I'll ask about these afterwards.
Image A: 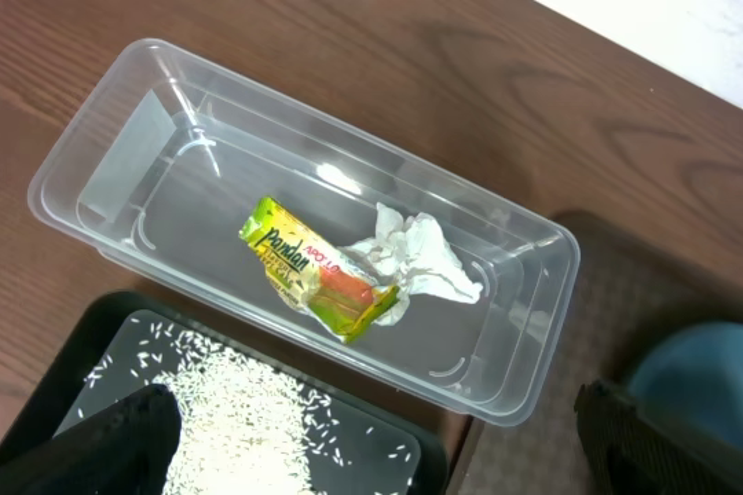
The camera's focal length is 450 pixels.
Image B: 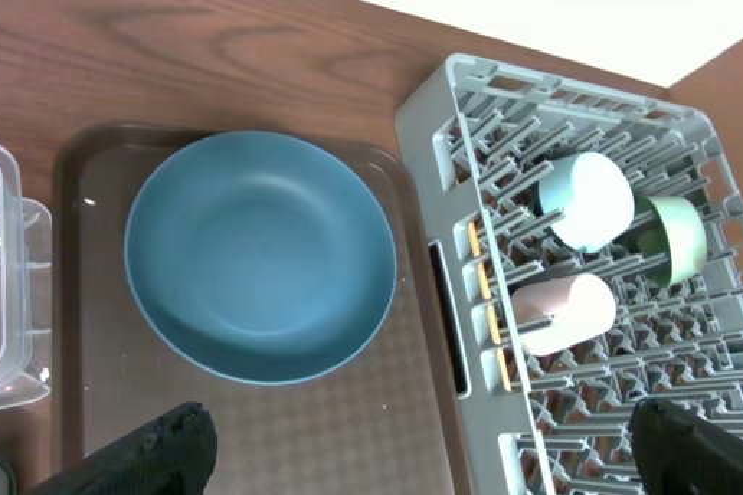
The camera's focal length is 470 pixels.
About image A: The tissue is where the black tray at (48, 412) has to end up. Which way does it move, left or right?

right

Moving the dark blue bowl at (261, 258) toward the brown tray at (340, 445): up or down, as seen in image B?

down

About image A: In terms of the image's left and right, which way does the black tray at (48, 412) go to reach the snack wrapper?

right

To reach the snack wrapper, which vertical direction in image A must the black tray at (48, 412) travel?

up

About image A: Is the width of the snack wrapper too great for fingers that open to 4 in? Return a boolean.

false

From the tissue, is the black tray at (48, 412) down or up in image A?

down

